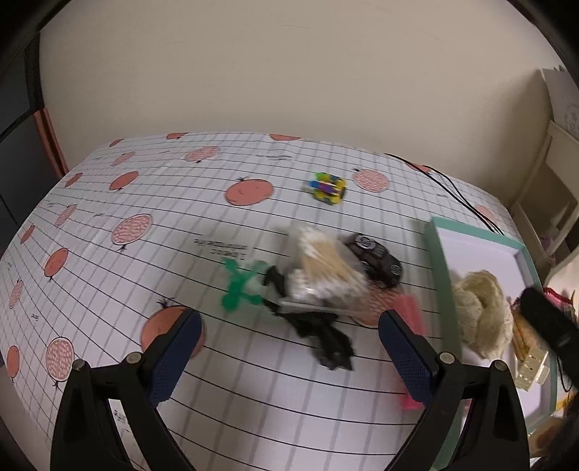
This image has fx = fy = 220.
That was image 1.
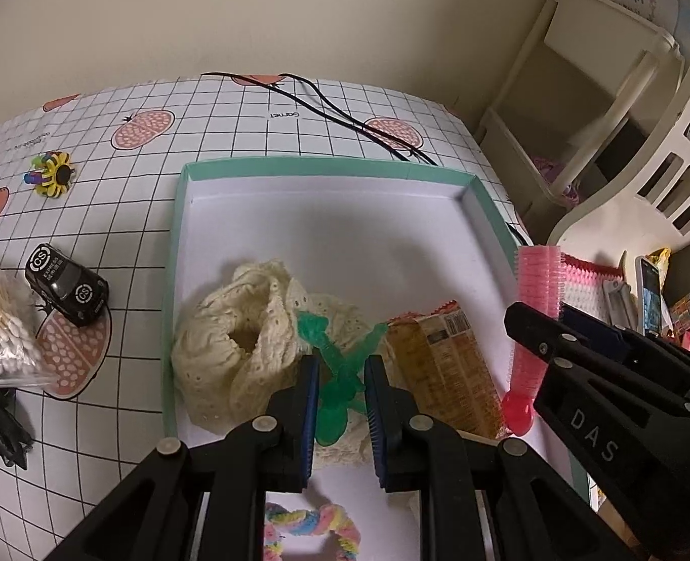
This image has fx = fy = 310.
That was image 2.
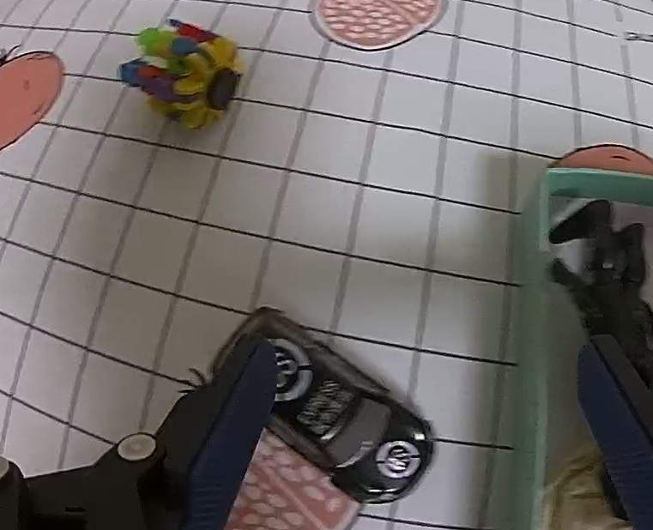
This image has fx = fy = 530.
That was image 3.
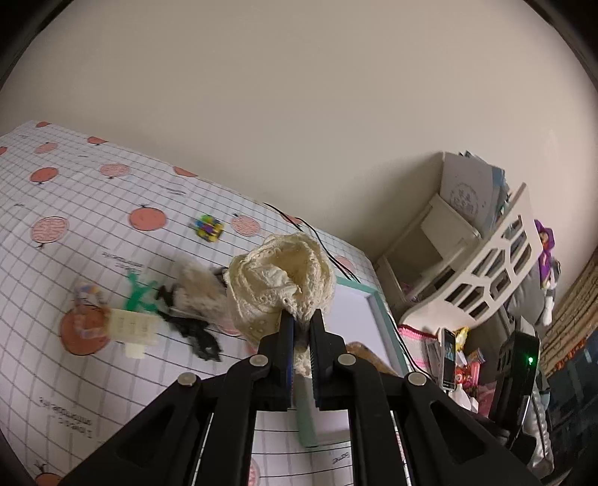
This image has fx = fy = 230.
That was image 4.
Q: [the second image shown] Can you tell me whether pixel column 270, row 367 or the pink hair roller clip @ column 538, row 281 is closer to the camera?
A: That's pixel column 270, row 367.
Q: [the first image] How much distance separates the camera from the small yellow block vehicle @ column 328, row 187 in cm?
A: The camera is 27.0 centimetres from the small yellow block vehicle @ column 328, row 187.
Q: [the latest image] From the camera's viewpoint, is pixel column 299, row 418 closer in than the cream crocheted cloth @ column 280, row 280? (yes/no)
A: No
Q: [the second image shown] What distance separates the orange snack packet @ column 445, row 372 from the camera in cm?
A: Depth: 14.8 centimetres.
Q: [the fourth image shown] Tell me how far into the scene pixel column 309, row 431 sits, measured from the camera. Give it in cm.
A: 20.1 centimetres or so.
